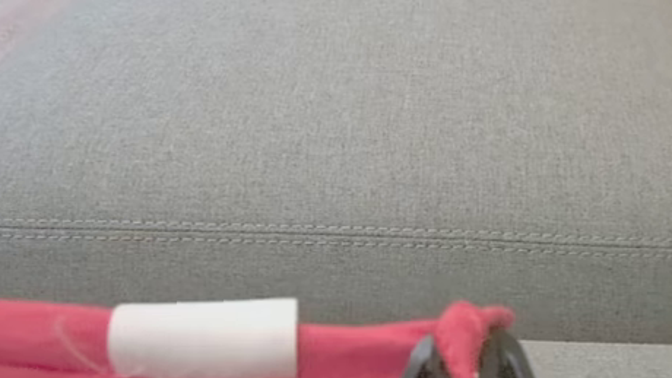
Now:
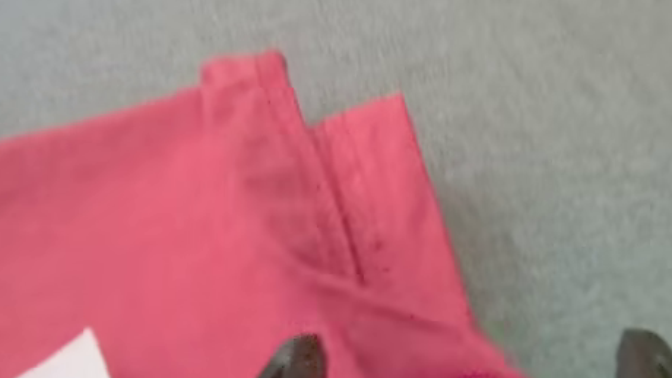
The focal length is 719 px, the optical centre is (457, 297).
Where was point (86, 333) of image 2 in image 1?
out of view
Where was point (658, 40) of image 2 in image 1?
out of view
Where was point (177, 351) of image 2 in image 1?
out of view
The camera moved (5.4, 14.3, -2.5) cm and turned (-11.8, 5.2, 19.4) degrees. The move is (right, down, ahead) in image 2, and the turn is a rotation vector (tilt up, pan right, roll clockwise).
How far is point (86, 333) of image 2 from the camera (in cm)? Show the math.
In image 1: out of view, so can't triangulate
Estimated depth ≈ 11.9 cm
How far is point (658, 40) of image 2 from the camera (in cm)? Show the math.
In image 1: out of view, so can't triangulate
Estimated depth ≈ 18.3 cm
